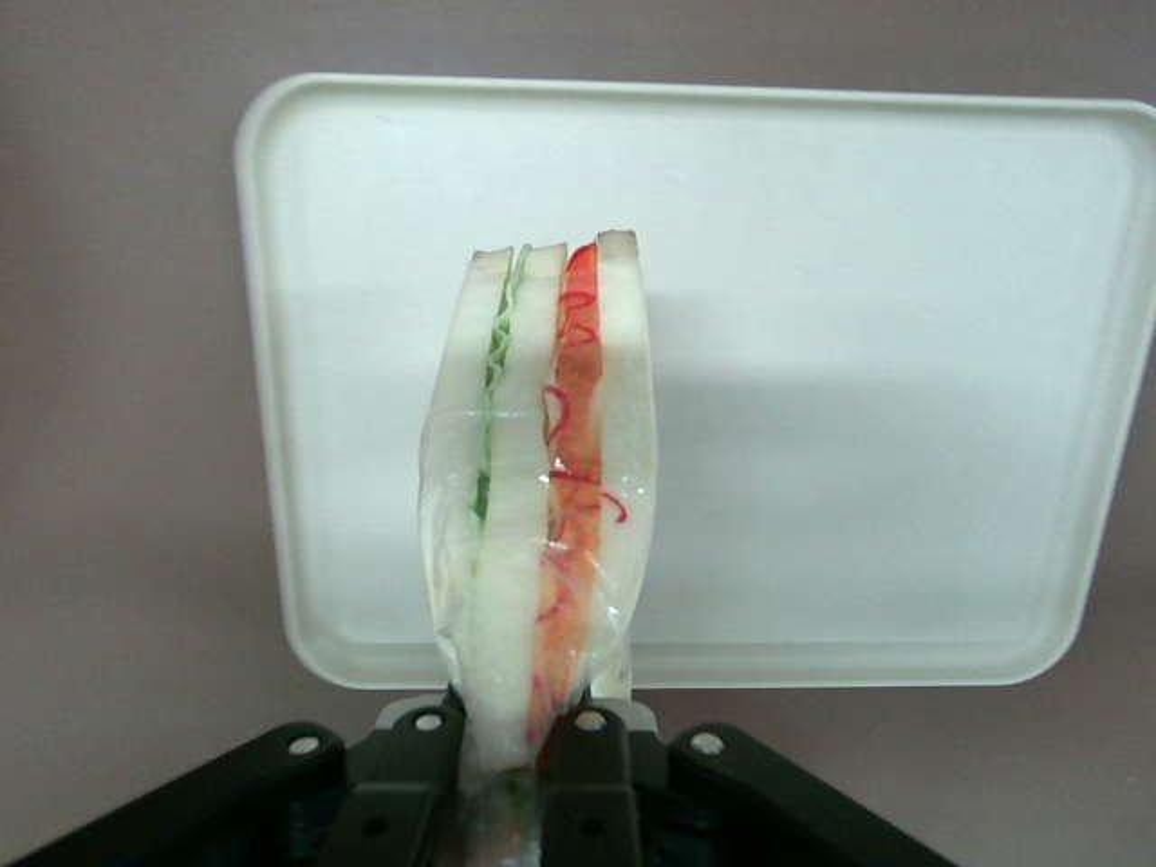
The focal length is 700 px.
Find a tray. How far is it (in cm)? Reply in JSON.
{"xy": [867, 362], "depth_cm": 30.7}
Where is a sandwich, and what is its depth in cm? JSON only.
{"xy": [539, 524], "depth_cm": 13.9}
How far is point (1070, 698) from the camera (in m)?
0.36
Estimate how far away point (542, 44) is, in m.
0.27
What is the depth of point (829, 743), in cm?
36.4
